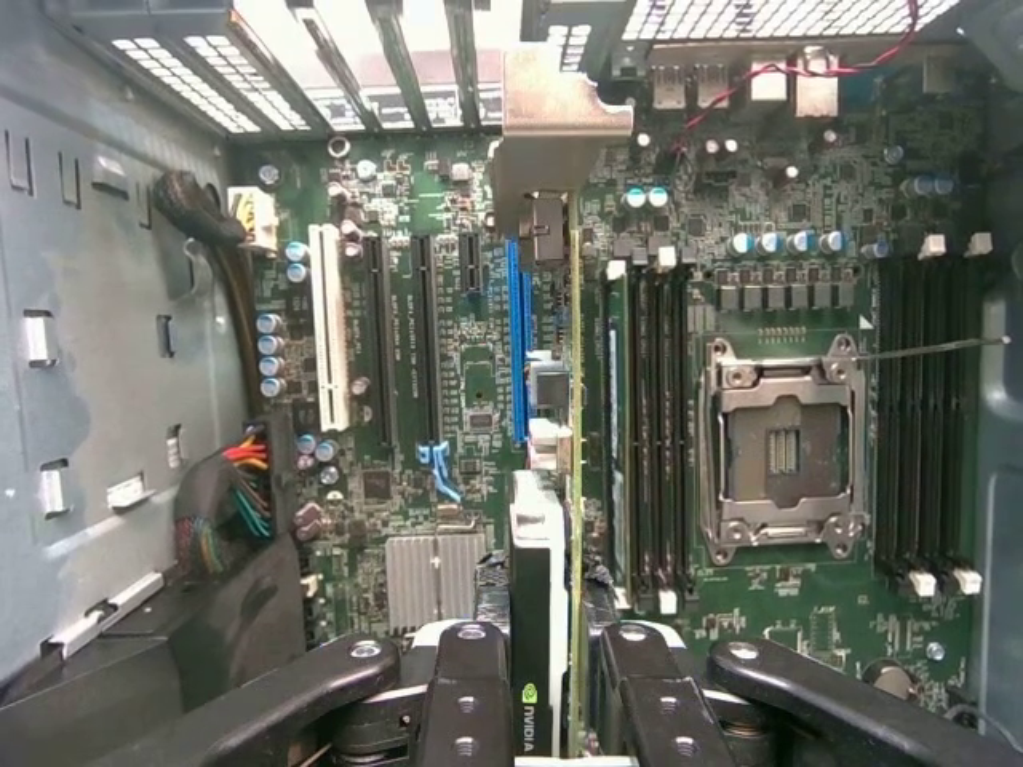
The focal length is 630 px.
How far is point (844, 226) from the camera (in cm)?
27.4
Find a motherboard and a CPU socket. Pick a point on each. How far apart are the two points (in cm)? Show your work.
Motherboard: at (779, 264), depth ~ 27.5 cm
CPU socket: at (784, 430), depth ~ 28.0 cm
Gap across the image ~ 7.3 cm
Depth gap = 28.0 - 27.5 = 0.5 cm
Total distance = sqrt(gap across the image**2 + depth gap**2) = sqrt(7.3**2 + 0.5**2) = 7.3 cm
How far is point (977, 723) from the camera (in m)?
0.291
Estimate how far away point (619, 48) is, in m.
0.235
